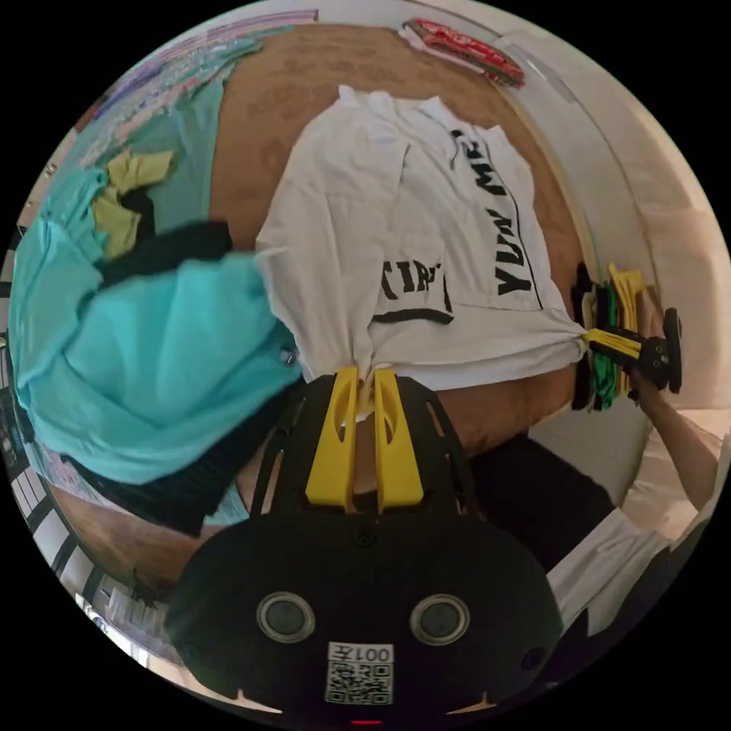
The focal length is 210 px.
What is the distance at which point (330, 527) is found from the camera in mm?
49

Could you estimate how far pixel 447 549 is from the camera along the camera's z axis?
4.3 cm

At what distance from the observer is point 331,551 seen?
43mm

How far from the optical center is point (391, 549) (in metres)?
0.04

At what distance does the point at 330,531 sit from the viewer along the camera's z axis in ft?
0.16

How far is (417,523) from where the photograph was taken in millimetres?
50

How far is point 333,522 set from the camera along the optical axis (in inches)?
1.97

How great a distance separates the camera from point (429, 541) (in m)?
0.04
